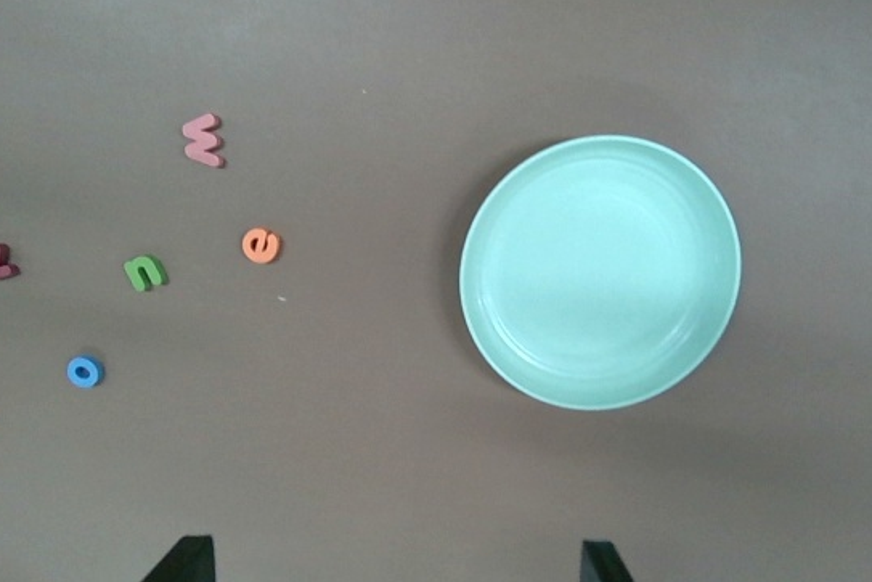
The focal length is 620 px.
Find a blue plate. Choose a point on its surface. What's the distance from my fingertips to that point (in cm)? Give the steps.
Where the fingertips would meet: pixel (403, 553), depth ~ 16.4 cm
Blue plate: pixel (603, 253), depth ~ 45.3 cm
Ahead = object depth - fingertip depth = 45.3 - 16.4 = 28.9 cm
Right of the fingertips ~ 12.7 cm
Down from the fingertips ~ -11.4 cm
Straight-line distance = sqrt(ahead**2 + right**2 + down**2) = sqrt(28.9**2 + 12.7**2 + (-11.4)**2) = 33.6 cm
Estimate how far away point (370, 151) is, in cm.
44.1
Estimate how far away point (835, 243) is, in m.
0.450
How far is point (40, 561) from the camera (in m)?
0.552
